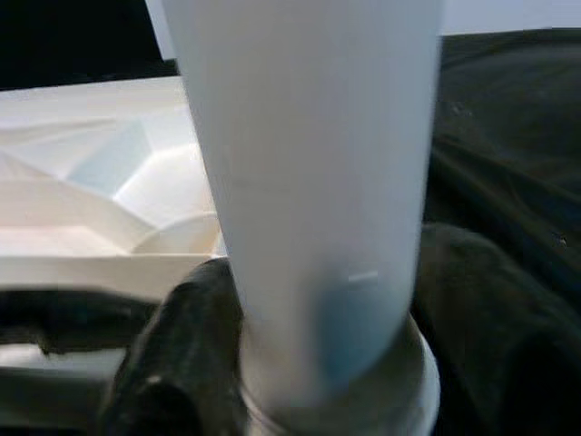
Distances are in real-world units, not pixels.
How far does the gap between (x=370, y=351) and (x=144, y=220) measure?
17.9 cm

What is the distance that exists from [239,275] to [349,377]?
2.6cm

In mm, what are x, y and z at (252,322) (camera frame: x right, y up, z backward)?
(-6, -19, -64)

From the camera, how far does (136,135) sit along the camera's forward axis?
30.3 cm

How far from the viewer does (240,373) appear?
0.214ft

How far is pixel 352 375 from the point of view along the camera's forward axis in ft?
0.206

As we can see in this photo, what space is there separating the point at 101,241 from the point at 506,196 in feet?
0.821

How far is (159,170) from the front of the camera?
270 millimetres

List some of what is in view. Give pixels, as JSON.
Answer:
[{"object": "leg", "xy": [309, 201]}]

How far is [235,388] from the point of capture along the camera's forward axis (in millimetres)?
61

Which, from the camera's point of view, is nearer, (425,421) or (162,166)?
(425,421)

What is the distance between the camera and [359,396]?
0.209ft

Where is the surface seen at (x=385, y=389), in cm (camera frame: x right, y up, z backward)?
(1.7, -3.1, -6.4)

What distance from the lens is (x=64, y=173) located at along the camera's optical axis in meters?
0.246

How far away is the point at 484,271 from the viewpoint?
0.062 m
